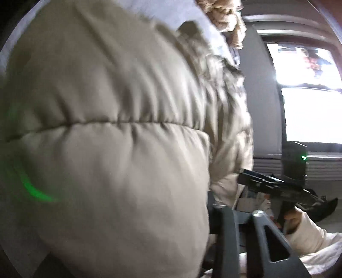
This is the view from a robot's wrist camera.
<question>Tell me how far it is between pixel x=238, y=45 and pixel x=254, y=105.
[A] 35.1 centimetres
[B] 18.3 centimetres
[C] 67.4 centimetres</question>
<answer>[C] 67.4 centimetres</answer>
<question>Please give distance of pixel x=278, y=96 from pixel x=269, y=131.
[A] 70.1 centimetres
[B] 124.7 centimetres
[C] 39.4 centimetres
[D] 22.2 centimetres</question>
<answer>[C] 39.4 centimetres</answer>
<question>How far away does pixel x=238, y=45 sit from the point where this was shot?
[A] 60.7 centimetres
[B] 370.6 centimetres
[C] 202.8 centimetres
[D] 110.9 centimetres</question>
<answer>[A] 60.7 centimetres</answer>
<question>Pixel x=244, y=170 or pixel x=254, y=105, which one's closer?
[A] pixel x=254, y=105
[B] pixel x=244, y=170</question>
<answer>[B] pixel x=244, y=170</answer>
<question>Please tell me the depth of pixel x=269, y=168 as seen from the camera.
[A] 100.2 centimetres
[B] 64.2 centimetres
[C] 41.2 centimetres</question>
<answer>[A] 100.2 centimetres</answer>
